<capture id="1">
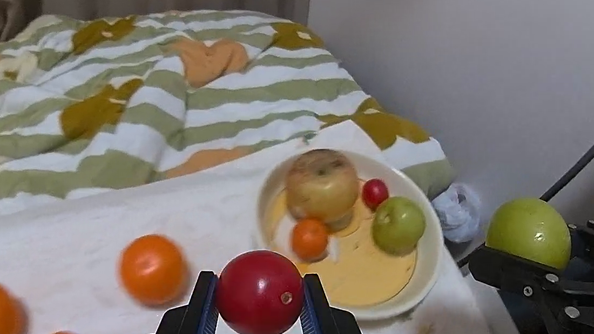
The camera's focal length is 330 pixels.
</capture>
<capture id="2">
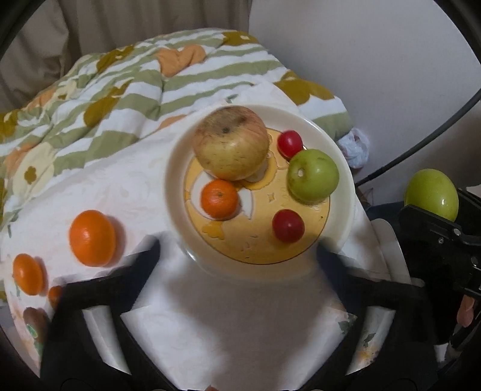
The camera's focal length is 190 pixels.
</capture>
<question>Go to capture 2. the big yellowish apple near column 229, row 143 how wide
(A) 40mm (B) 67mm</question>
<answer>(B)</answer>
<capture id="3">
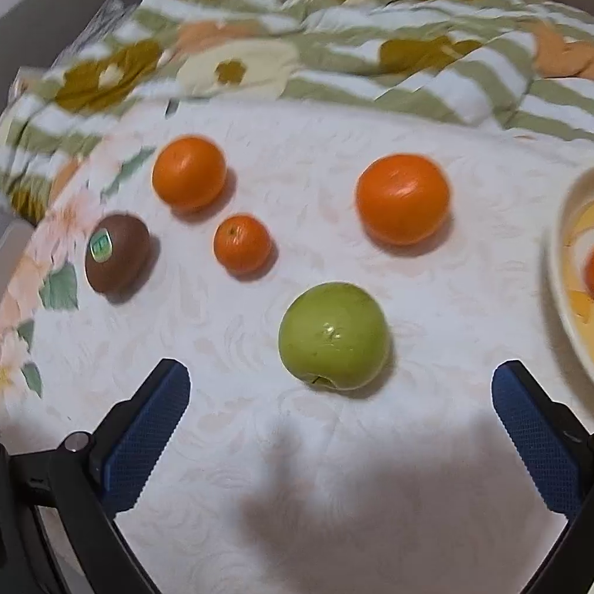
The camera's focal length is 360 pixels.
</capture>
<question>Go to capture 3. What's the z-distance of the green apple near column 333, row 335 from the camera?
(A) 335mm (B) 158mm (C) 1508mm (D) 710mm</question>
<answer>(B)</answer>
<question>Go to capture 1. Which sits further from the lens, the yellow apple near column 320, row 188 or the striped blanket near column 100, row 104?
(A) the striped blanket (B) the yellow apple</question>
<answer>(A)</answer>
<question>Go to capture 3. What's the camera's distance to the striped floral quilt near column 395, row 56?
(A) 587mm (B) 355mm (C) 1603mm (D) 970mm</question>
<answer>(A)</answer>
